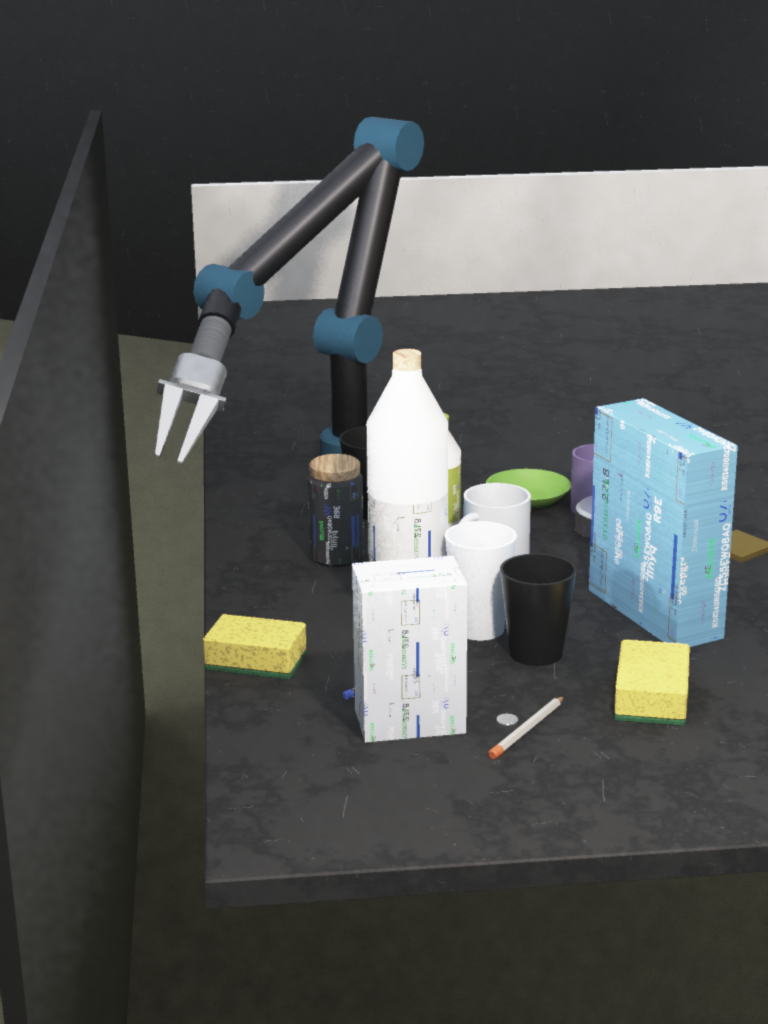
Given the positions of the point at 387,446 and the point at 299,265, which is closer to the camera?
the point at 387,446

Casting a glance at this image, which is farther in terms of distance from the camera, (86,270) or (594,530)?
(86,270)

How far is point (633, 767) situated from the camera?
5.411ft

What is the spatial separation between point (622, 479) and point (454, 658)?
350 mm

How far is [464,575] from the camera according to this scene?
1.869 metres

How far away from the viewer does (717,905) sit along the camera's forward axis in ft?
9.501

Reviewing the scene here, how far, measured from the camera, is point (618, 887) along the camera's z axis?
294.7cm

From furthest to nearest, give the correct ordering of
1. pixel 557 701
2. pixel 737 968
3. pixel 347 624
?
pixel 737 968, pixel 347 624, pixel 557 701

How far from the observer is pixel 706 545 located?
1.840 meters

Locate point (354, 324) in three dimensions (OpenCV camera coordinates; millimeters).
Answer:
(-40, -253, 2330)

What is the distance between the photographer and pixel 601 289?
3247mm

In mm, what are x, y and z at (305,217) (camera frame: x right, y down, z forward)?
(-105, -395, 2319)

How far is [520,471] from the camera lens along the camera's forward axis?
7.592 ft

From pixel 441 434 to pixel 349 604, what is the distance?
25.7cm

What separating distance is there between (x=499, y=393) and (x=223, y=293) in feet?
1.844

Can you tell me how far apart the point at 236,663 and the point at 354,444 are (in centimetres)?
49.8

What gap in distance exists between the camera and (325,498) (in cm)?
204.9
